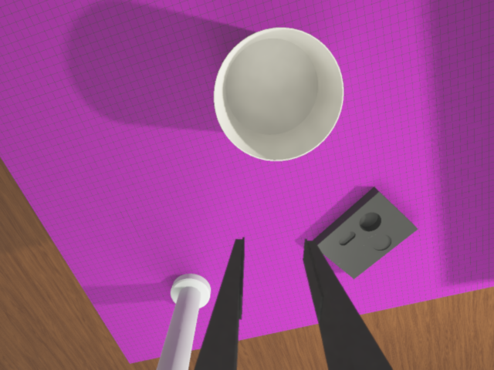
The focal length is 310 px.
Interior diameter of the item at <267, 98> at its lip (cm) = 17.4 cm
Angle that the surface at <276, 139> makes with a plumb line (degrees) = 3 degrees
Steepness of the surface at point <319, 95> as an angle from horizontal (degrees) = 85 degrees
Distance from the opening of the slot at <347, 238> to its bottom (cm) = 0.6 cm
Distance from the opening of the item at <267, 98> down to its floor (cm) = 13.9 cm
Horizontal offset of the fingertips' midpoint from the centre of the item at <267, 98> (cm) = 3.5 cm
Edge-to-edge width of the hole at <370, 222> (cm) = 4.4 cm
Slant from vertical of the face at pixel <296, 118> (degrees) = 90 degrees
